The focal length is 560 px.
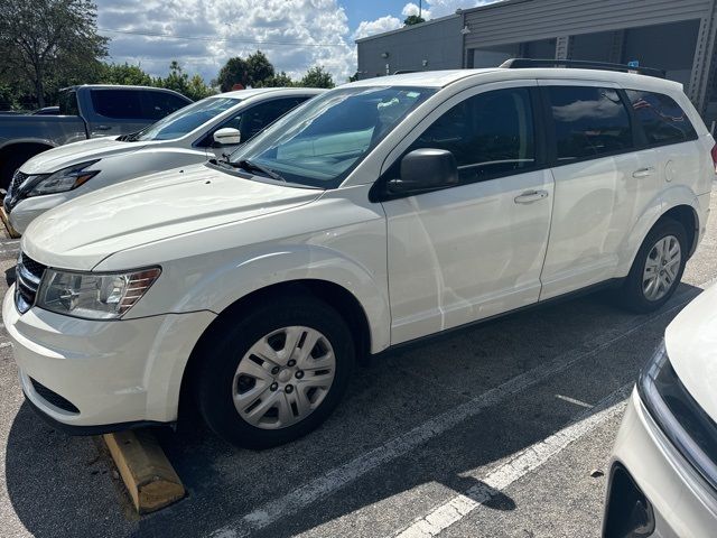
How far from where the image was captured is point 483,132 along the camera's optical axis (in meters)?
3.21

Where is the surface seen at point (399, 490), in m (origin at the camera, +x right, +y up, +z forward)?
(0.18, -0.98, 2.46)

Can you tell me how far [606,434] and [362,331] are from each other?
4.45 feet

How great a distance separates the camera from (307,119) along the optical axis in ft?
11.7

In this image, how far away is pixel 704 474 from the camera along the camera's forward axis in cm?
136

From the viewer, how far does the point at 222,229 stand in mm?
2422

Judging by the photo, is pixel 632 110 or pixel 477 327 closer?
pixel 477 327

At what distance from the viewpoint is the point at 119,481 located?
2.54m

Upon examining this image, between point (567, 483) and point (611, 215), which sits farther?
point (611, 215)

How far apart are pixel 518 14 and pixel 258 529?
21798 millimetres

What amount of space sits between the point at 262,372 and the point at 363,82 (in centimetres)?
218

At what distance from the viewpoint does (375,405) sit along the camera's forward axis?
10.4ft

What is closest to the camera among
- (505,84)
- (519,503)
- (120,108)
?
(519,503)

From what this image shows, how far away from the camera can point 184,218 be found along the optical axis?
8.27 feet

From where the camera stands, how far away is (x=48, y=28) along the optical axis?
79.4 feet

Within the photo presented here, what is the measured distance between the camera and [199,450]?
2766mm

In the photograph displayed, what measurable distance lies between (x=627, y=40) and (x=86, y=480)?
87.4 ft

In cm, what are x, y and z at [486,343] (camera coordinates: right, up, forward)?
(90, -52, 391)

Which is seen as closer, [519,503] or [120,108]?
[519,503]

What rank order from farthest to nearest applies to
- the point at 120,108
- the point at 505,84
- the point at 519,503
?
the point at 120,108 > the point at 505,84 > the point at 519,503

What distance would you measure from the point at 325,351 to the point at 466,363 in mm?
1249

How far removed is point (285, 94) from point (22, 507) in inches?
200

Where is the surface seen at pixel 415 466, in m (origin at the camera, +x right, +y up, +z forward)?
(0.27, -0.93, 2.61)
